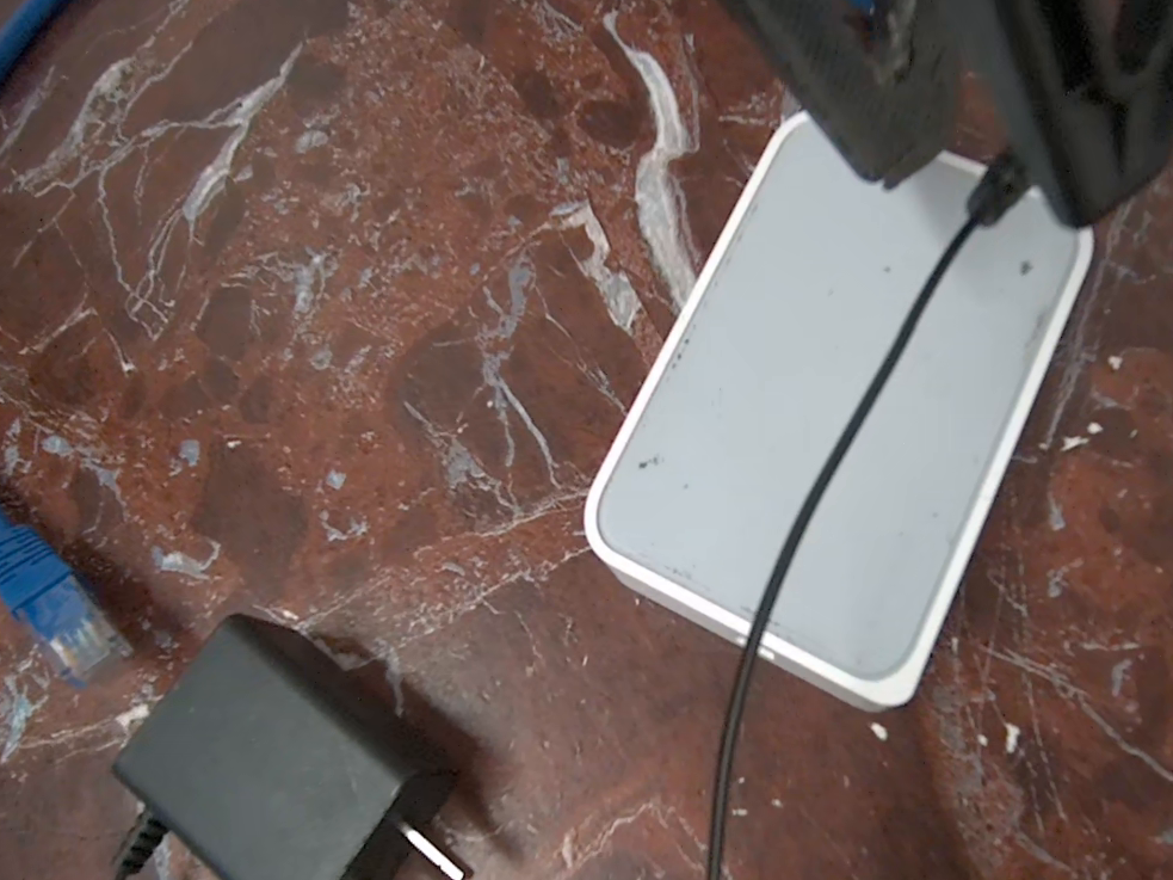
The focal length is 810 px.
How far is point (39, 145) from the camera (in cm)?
22.0
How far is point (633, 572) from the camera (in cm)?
15.3
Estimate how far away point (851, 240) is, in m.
0.17
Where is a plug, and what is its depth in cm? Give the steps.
Position in the image: (285, 775)
Edges: (176, 681), (393, 875)
Span in the image = √((393 - 176)² + (875 - 681)²) = 291 px
True span ≈ 5.3 cm
Distance from the camera = focal length · true span / span in the image = 810 · 5.3 / 291 = 14.8 cm
